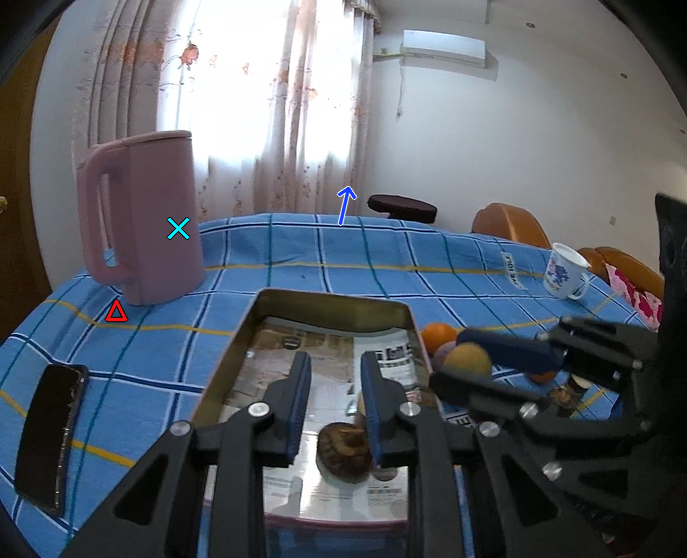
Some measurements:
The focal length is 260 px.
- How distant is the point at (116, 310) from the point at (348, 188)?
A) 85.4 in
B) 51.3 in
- A) 85.4 in
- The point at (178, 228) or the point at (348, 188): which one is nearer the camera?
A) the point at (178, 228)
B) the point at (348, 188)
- A) the point at (178, 228)
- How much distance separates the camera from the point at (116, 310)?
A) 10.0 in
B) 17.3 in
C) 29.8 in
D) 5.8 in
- A) 10.0 in
